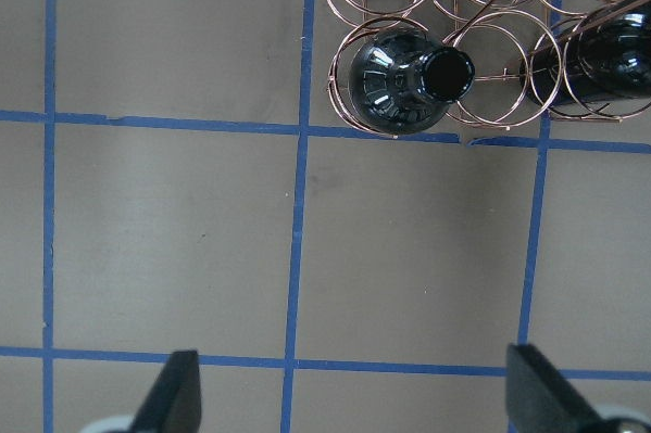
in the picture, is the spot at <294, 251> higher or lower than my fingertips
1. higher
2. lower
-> 1. higher
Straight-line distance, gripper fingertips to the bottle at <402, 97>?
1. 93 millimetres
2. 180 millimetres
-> 2. 180 millimetres
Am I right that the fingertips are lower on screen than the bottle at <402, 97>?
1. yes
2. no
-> 1. yes
